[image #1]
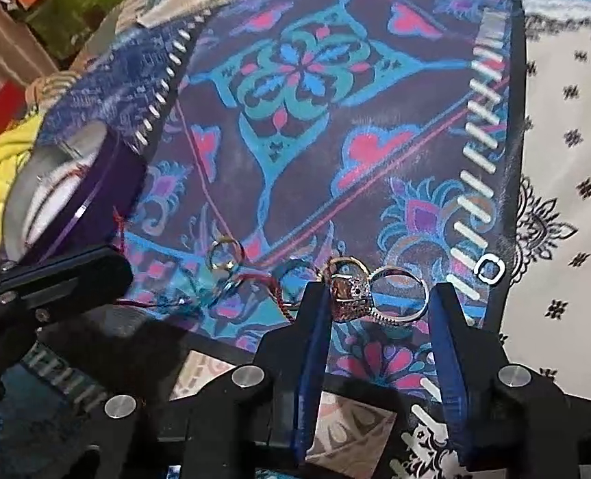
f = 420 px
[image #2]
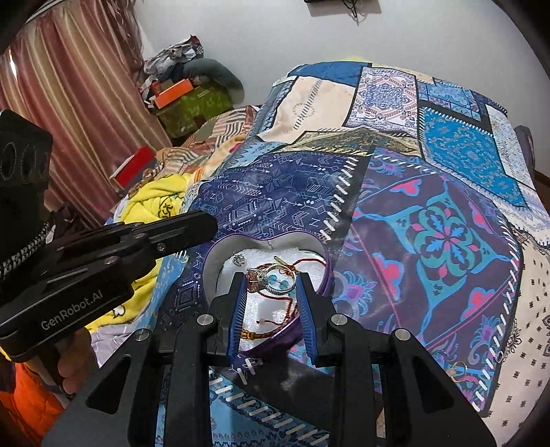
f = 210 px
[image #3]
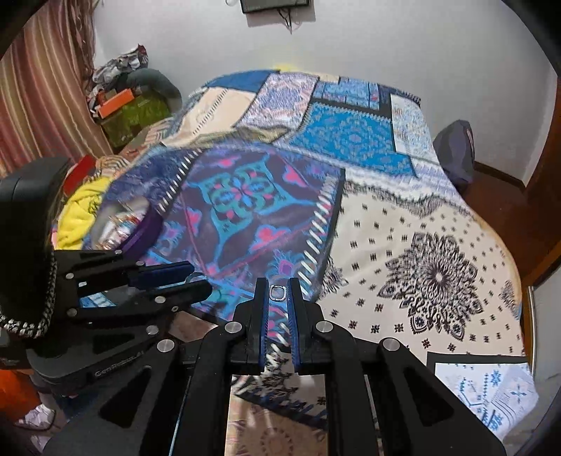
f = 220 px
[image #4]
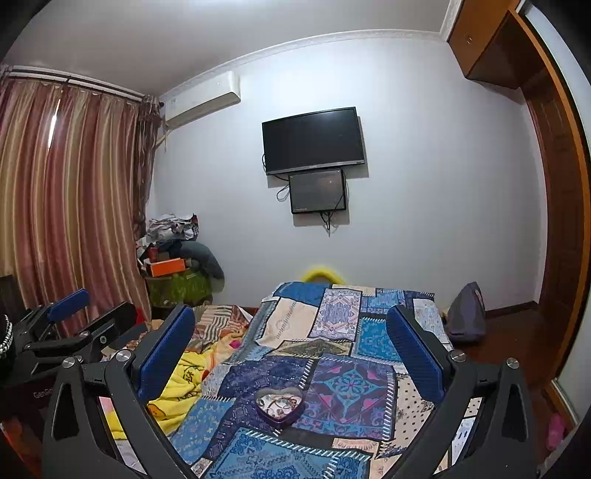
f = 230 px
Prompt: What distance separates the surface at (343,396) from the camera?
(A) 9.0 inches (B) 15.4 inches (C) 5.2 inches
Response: (B)

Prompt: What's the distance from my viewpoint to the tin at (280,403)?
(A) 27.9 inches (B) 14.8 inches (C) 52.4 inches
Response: (B)

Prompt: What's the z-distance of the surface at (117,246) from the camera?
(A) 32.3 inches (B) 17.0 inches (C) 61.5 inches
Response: (C)

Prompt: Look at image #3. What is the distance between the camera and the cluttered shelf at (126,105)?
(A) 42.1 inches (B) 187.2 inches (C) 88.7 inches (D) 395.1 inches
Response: (A)

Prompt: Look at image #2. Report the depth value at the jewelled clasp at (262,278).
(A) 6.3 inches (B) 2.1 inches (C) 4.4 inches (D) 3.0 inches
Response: (A)

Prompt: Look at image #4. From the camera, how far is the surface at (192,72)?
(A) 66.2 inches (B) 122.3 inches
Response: (A)

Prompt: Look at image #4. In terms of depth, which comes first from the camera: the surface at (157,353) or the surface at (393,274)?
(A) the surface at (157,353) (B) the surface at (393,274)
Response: (A)

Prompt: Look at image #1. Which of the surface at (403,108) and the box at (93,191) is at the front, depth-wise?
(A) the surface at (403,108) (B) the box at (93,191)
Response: (A)

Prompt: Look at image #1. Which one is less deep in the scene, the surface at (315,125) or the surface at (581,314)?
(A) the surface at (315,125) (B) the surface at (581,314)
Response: (B)

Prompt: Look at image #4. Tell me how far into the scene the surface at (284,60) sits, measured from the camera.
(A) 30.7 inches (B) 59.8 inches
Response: (B)

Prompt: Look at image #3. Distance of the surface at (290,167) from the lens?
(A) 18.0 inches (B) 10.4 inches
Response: (B)

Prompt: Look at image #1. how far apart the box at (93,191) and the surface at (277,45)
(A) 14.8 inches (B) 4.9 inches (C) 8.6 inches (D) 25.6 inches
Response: (B)

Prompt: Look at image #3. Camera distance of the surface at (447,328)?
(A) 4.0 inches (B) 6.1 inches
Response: (A)

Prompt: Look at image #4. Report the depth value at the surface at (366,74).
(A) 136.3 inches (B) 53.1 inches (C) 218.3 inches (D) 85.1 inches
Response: (B)

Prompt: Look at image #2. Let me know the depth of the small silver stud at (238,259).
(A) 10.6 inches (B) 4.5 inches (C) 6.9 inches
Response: (C)

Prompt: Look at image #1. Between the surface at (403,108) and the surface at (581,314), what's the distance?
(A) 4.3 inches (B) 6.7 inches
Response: (A)

